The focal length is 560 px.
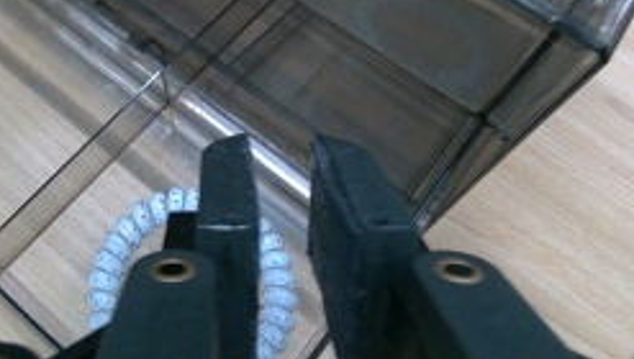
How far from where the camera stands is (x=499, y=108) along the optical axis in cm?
12.2

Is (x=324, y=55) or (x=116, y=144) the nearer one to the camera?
(x=116, y=144)

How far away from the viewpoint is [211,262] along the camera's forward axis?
0.232 feet

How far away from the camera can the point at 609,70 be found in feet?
0.833

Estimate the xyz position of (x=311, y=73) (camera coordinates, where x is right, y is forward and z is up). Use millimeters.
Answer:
(-3, 216, 41)

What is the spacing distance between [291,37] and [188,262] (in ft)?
0.544

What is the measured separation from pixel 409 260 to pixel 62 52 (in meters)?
0.171

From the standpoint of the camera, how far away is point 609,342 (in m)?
0.195

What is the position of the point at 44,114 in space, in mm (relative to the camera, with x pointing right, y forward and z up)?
(-96, 184, 23)

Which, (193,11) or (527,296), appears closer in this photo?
(527,296)

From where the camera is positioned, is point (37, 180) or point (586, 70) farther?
point (37, 180)

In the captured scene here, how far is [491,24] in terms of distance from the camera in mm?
110

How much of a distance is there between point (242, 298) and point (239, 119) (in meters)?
0.129

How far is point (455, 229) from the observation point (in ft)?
0.657

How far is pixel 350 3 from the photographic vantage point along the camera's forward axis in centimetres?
12.5

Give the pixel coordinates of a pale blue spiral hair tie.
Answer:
(119, 262)

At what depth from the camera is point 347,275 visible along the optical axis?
0.078 metres

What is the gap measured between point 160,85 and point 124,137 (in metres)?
0.025
